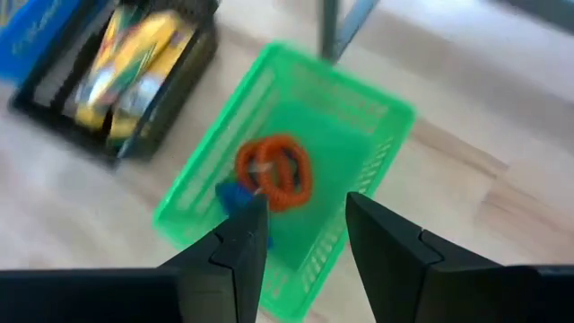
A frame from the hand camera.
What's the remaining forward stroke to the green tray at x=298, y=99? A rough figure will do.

0.16 m.

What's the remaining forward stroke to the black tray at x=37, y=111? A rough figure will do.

0.14 m.

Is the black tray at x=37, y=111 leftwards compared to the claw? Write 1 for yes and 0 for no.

1

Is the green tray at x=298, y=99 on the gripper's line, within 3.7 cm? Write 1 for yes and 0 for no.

1

